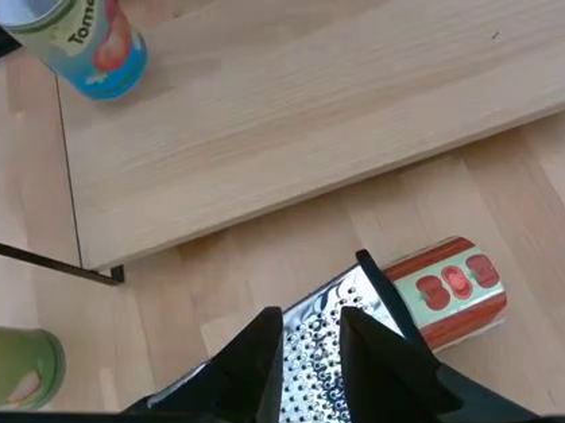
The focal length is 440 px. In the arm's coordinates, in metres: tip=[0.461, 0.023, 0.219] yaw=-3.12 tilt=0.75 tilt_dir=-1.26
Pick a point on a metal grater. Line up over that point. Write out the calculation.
Metal grater: pixel (325, 364)
Going straight down, the gripper lands at: (362, 381)
Gap right in the image ≈ -0.016 m
Gap up in the image ≈ 0.004 m
Image right, in the arm's axes = (cos(yaw), sin(yaw)) = (cos(-3.12), sin(-3.12)) = (-1.000, -0.022)
Image up, in the arm's axes = (-sin(yaw), cos(yaw)) = (0.022, -1.000)
Move = gap right * image right + gap up * image up = -0.016 * (-1.000, -0.022) + 0.004 * (0.022, -1.000) = (0.016, -0.004) m
New position = tip + move = (0.461, 0.023) + (0.016, -0.004) = (0.477, 0.019) m
Distance to move = sqrt(0.016^2 + (-0.004)^2) = 0.016 m
Lined up before the move (within 0.02 m)? 0.016 < 0.02, so yes
